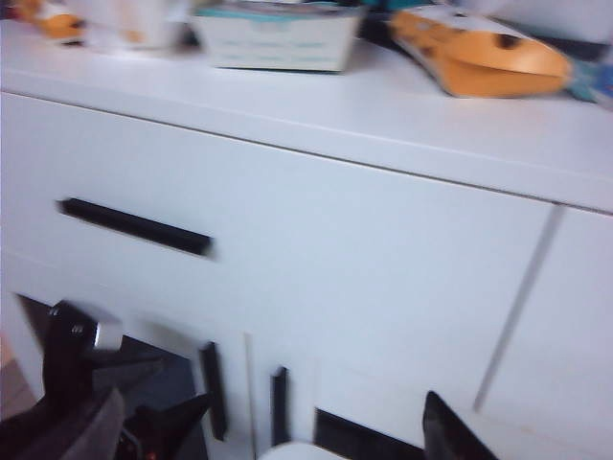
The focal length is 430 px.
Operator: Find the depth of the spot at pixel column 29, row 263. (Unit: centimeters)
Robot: around 48.2 cm
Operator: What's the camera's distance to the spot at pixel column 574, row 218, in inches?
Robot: around 9.1 in
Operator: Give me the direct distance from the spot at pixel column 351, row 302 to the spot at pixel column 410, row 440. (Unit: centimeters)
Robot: around 15.5 cm
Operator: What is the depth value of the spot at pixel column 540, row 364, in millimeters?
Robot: around 287 mm
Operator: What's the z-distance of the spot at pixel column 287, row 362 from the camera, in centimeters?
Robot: around 39.4 cm
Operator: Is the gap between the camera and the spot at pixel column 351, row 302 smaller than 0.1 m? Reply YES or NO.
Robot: NO
